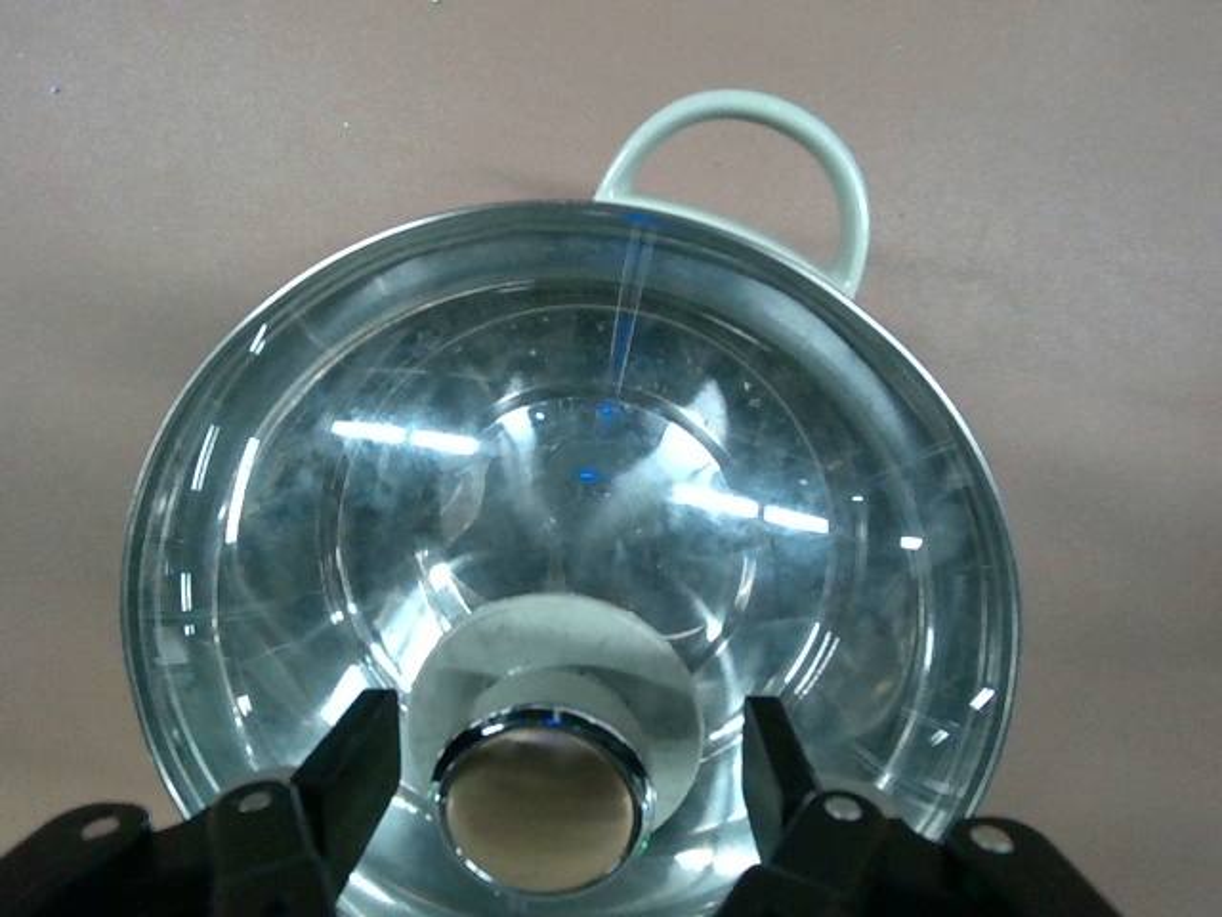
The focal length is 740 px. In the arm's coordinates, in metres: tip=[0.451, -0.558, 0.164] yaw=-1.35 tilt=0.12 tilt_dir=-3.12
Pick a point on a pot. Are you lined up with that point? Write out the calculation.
Pot: pixel (193, 575)
Going straight down, the gripper lands at: (570, 746)
Gap right in the picture ≈ -0.107 m
Gap up in the picture ≈ 0.027 m
Picture right, in the arm's axes = (cos(yaw), sin(yaw)) = (cos(-1.35), sin(-1.35)) = (0.219, -0.976)
Picture up, in the arm's axes = (-sin(yaw), cos(yaw)) = (0.976, 0.219)
Move = gap right × picture right + gap up × picture up = -0.107 × (0.219, -0.976) + 0.027 × (0.976, 0.219) = (0.003, 0.110) m
Goal = tip + move = (0.451, -0.558) + (0.003, 0.110) = (0.454, -0.448) m
Length of the move = √(0.003² + 0.110²) = 0.110 m
Lined up (within 0.02 m)? 0.110 ≥ 0.02, so no
